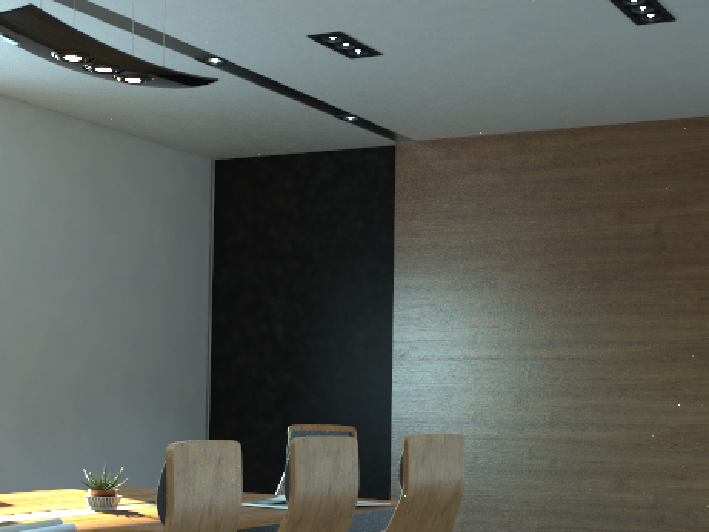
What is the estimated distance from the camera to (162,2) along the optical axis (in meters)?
8.58

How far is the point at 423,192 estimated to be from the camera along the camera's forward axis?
12708 millimetres

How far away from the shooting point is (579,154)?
39.5ft

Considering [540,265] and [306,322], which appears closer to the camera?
[540,265]

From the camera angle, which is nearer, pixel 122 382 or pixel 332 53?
pixel 332 53

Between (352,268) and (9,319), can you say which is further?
(352,268)

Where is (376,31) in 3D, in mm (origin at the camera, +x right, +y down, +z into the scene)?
(143, -1551, 9157)

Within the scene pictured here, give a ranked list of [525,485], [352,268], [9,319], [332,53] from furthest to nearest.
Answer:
[352,268] → [525,485] → [9,319] → [332,53]

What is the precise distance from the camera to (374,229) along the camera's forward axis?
13017mm

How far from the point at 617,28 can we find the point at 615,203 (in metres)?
3.06

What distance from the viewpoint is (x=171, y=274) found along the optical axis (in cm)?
1325

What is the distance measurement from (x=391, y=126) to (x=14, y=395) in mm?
4015

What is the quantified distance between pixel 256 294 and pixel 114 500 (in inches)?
328

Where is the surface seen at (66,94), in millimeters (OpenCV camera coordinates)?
(-2332, -1385, 11144)

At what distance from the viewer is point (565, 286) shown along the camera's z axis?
39.3ft

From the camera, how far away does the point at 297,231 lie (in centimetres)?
1341

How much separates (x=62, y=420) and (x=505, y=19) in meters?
5.39

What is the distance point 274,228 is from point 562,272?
307 centimetres

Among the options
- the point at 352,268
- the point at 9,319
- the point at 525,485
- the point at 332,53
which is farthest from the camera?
the point at 352,268

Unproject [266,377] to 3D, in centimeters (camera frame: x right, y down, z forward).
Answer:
(-87, 110, 1341)

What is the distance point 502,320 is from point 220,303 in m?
3.08

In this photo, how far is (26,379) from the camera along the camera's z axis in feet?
37.2

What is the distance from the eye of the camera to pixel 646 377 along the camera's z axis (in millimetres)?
11550
